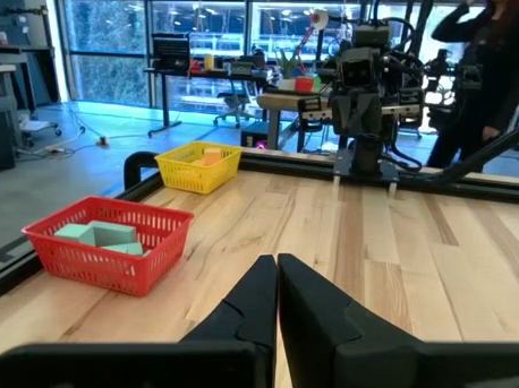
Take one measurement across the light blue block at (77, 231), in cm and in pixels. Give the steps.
Actual size ≈ 3.6 cm
Edges: (62, 228), (95, 236)
Apparent size = √((95 − 62)² + (236 − 228)²) = 34 px
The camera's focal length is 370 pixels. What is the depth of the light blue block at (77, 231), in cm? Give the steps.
Distance = focal length × actual size / apparent size = 370 × 3.6 / 34 = 39.2 cm
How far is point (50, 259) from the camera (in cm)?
38.8
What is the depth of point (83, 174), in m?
3.279
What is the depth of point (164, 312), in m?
0.360
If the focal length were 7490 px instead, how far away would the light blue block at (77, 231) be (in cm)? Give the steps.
Distance = focal length × actual size / apparent size = 7490 × 3.6 / 34 = 793.1 cm
